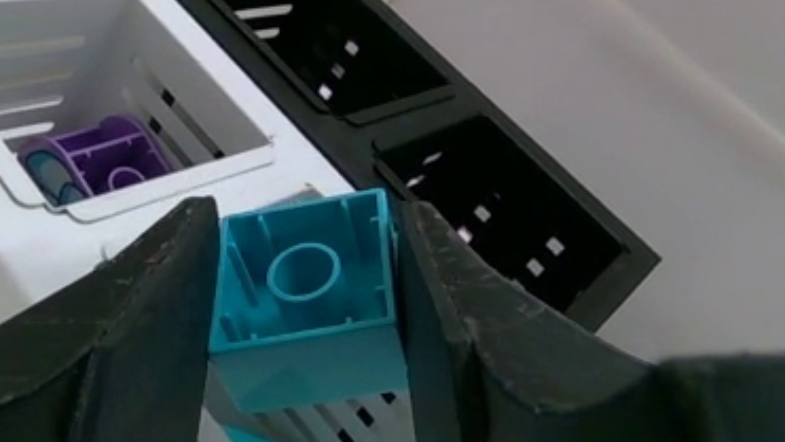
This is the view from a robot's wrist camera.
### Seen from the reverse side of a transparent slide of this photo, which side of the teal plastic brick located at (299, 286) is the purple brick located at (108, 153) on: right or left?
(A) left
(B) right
B

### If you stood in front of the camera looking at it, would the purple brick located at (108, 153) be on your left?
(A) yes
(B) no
B

